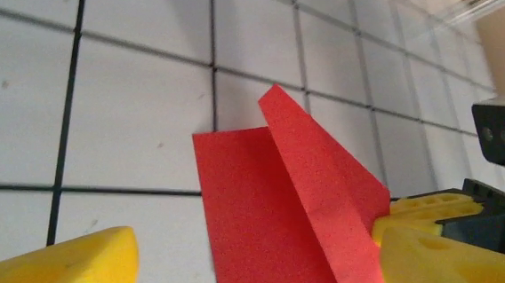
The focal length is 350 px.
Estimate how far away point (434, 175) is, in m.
0.425
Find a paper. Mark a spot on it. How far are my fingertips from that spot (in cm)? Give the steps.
Where the fingertips would meet: pixel (257, 244), depth ≈ 9.4 cm
Paper: pixel (292, 205), depth ≈ 26.3 cm
Ahead = object depth - fingertip depth = 26.3 - 9.4 = 16.9 cm
Right of the fingertips ≈ 2.9 cm
Down from the fingertips ≈ 3.2 cm
Total distance = √(ahead² + right² + down²) = √(16.9² + 2.9² + 3.2²) = 17.4 cm
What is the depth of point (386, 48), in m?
0.454
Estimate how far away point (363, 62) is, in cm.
41.2
